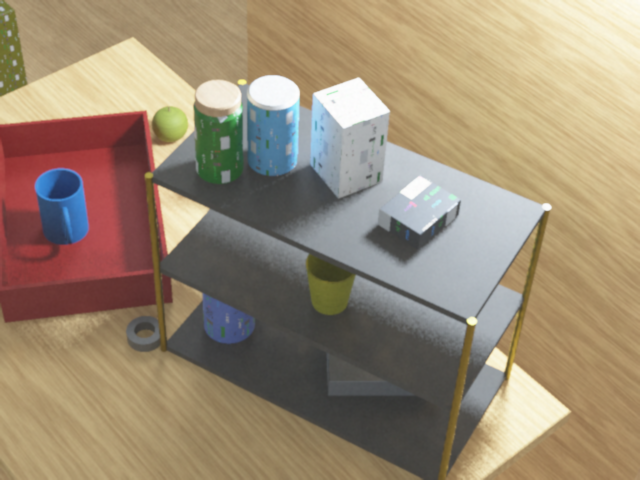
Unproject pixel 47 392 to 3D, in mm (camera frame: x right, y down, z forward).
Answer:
(-402, 225, 1848)

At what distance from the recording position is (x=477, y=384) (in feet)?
6.142

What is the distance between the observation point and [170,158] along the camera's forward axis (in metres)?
1.669

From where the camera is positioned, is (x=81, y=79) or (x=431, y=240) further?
(x=81, y=79)

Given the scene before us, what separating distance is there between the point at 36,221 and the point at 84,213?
101mm

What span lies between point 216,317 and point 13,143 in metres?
0.557

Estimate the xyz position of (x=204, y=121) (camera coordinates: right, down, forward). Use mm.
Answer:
(-144, -147, 1558)

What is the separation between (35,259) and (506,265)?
834 millimetres

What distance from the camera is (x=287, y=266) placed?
70.18 inches

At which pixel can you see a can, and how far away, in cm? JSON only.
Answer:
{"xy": [272, 125], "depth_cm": 158.3}

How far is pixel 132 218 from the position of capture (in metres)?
2.095

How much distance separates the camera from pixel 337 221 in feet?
5.248

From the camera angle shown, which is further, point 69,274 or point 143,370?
point 69,274

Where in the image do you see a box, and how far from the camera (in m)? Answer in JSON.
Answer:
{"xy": [419, 212], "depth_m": 1.576}

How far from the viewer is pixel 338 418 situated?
5.974 feet

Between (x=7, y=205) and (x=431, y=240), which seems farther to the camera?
(x=7, y=205)

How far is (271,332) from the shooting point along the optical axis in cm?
192.7

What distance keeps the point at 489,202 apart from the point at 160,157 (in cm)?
76.6

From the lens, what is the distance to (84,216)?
2039 millimetres
